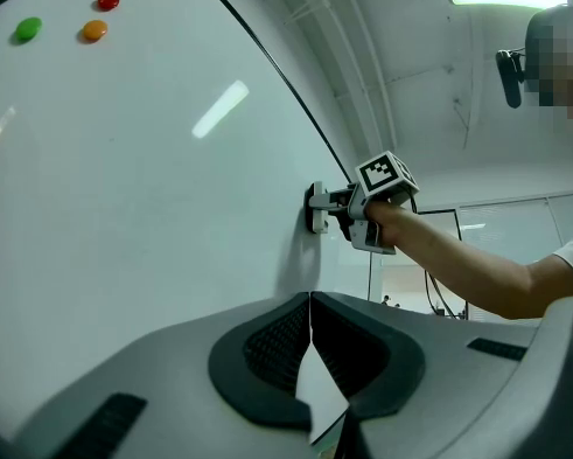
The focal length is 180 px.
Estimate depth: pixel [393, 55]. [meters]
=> Around 1.157 m.
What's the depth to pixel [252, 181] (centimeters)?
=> About 26.1 cm.
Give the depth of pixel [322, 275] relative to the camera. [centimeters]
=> Roughly 41.5 cm from the viewpoint.
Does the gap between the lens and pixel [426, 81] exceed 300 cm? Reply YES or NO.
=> NO
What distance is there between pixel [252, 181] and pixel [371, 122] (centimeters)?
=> Looks like 226.3 cm.
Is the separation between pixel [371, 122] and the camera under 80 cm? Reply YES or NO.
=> NO
